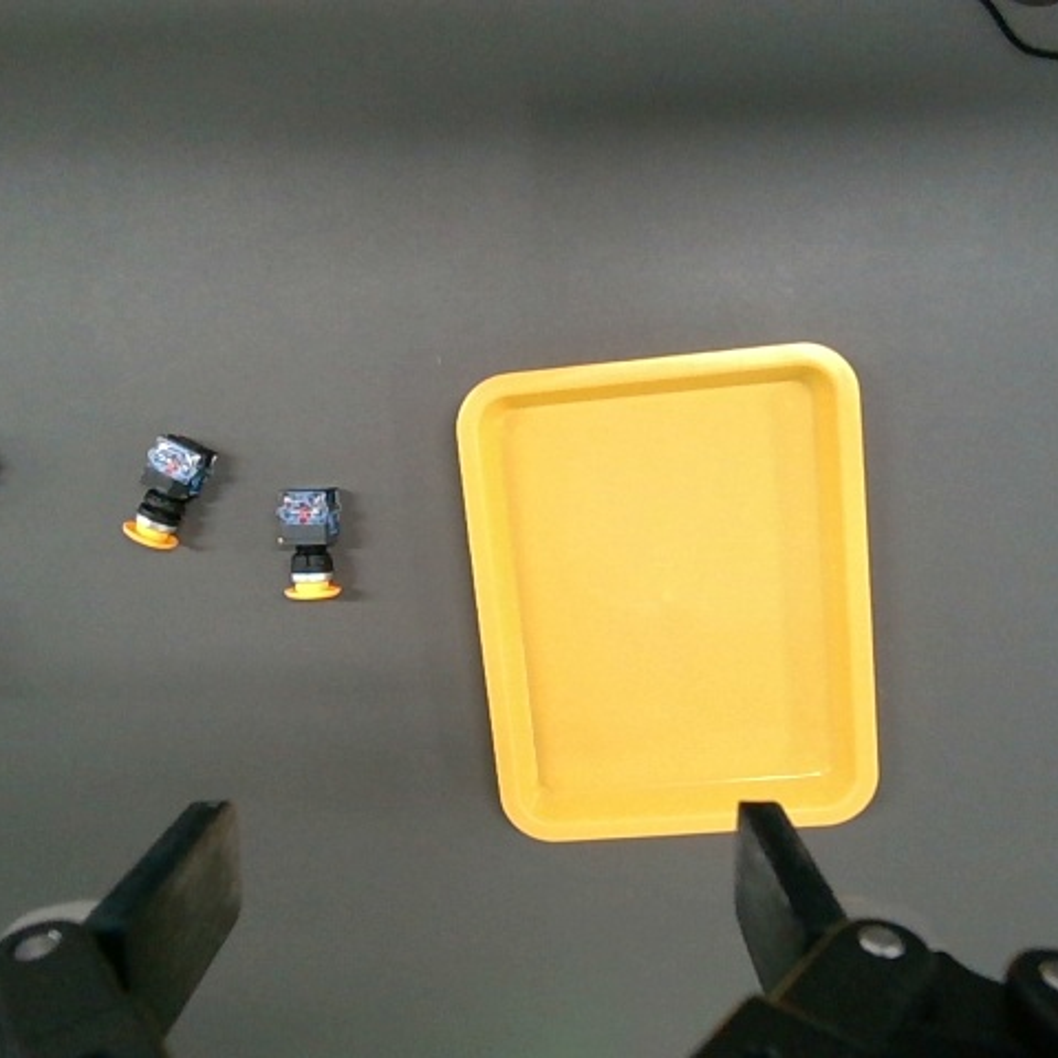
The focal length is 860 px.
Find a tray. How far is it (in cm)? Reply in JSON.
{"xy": [668, 527], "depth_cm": 60.0}
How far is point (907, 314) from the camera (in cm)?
56.6
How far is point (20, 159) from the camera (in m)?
0.60
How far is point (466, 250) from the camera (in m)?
0.59
